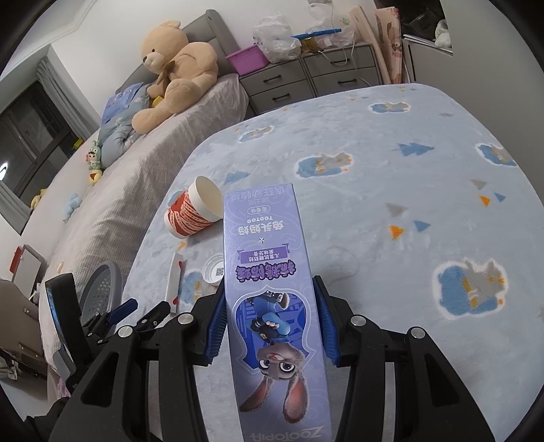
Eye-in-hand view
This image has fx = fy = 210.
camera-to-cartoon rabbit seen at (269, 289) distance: 4 inches
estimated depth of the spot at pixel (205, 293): 9 inches
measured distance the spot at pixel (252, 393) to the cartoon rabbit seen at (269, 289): 2 inches
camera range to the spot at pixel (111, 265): 14 inches
